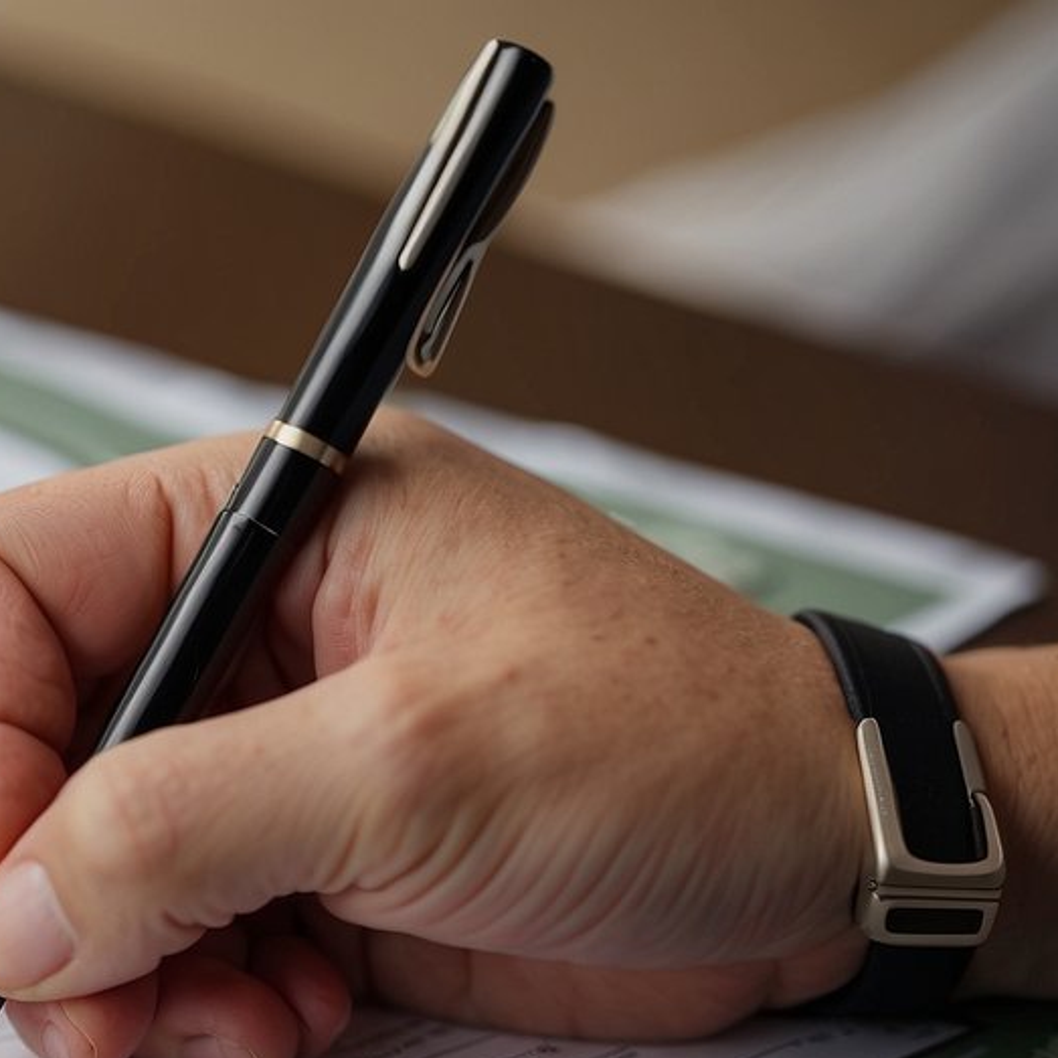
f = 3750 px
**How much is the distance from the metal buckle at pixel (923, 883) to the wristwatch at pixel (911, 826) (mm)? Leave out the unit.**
7

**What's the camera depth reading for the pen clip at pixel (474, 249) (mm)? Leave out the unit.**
402

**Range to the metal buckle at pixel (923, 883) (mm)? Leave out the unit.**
388

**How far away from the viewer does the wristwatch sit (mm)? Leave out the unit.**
391

